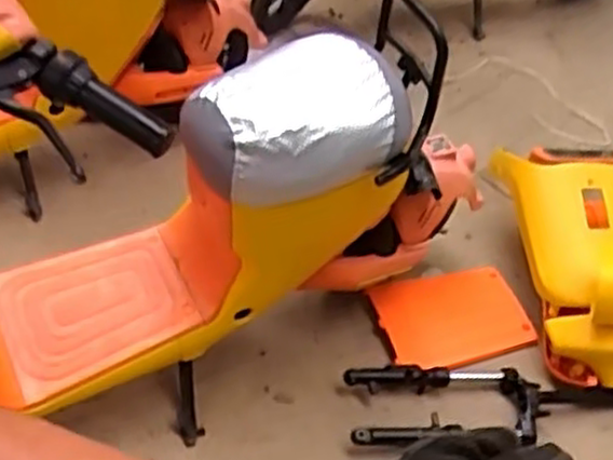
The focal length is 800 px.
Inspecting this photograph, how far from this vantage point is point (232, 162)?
1196 mm

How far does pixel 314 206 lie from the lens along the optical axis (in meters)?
1.27

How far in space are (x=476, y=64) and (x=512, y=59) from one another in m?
0.13

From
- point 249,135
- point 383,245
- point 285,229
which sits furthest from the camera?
point 383,245

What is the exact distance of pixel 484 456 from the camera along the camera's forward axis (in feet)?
1.22

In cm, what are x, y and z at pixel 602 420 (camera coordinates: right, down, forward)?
(60.2, 38.7, 160.2)

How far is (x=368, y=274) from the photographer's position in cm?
159.9

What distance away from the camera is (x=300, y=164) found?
121.8 centimetres

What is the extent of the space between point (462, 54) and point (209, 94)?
1.51m

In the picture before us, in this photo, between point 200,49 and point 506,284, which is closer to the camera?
point 506,284

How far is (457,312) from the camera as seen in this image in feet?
5.80

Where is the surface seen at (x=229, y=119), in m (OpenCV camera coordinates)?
(-0.113, -0.163, 1.177)

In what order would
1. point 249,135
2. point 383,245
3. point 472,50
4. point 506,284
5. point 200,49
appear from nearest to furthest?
point 249,135
point 383,245
point 506,284
point 200,49
point 472,50

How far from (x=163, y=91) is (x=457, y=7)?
43.73 inches

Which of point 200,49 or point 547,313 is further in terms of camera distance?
point 200,49

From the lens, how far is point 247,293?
1.44m

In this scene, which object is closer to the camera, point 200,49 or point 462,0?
point 200,49

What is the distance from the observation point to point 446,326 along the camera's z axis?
5.743 feet

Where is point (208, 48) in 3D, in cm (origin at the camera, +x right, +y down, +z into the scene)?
(-25.3, -47.1, 207.2)

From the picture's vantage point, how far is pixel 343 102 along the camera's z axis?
1221 millimetres

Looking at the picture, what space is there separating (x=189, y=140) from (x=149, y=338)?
379 millimetres

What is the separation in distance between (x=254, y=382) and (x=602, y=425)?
2.422ft

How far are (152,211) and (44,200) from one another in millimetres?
296
